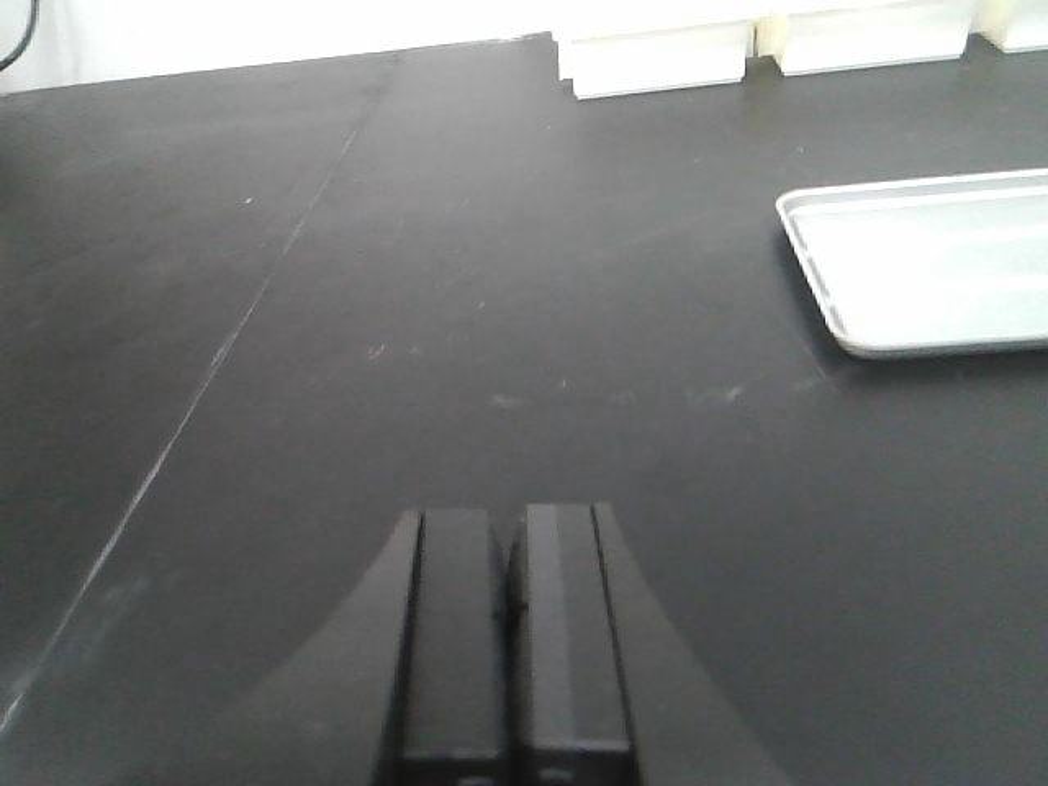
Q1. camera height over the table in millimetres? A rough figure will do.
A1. Approx. 216 millimetres

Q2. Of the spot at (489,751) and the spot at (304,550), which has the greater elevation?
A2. The spot at (489,751)

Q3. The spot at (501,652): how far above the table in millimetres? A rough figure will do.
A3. Approx. 140 millimetres

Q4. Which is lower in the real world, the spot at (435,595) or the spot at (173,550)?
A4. The spot at (173,550)

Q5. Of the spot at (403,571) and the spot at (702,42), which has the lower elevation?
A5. The spot at (702,42)

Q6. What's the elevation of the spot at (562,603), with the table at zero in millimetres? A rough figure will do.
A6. Approx. 140 millimetres

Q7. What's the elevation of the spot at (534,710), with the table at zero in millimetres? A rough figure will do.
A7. Approx. 144 millimetres

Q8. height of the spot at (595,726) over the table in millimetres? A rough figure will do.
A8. Approx. 144 millimetres

